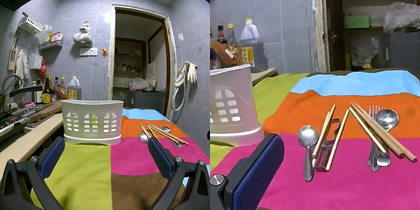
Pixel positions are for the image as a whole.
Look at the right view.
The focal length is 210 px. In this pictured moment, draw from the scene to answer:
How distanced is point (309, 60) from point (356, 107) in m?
0.590

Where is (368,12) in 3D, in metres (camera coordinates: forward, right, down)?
(1.995, 0.530, -0.966)

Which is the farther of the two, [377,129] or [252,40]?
[252,40]

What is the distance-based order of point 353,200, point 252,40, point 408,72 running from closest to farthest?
point 353,200 → point 408,72 → point 252,40

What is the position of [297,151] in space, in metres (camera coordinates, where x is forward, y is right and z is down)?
(0.326, -0.030, 0.072)

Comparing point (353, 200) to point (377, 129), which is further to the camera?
point (377, 129)

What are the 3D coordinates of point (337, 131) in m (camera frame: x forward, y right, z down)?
(0.357, 0.037, 0.046)

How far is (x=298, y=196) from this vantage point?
0.227 metres

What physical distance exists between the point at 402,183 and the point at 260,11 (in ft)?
3.233

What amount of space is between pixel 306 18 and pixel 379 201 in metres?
0.873

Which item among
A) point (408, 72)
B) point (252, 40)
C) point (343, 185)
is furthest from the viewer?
point (252, 40)

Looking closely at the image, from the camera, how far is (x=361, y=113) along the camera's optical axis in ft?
1.322

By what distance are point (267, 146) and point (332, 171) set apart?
180mm

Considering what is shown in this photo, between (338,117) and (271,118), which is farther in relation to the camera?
(271,118)

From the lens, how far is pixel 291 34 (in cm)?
95.4

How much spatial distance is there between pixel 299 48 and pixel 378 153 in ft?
2.569

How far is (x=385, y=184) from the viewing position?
22.0 cm

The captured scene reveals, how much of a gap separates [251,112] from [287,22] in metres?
0.706

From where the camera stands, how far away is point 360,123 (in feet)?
1.226

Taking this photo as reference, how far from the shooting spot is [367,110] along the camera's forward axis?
0.422 m

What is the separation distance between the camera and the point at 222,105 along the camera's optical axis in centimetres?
33.3

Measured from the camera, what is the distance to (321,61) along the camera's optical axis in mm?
971

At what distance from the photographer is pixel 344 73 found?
0.698 m
